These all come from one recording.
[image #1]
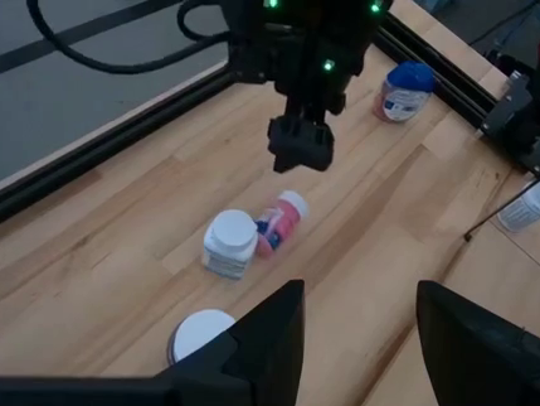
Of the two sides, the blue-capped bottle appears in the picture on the right.
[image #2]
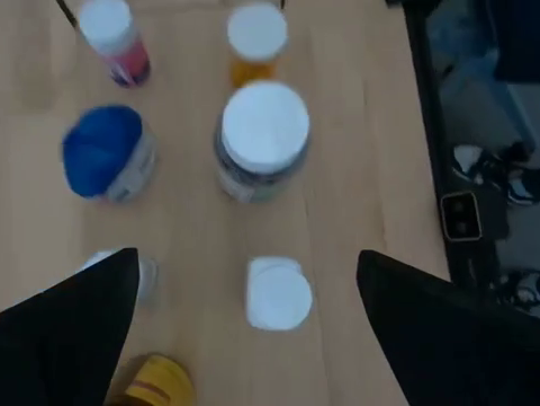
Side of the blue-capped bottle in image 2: left.
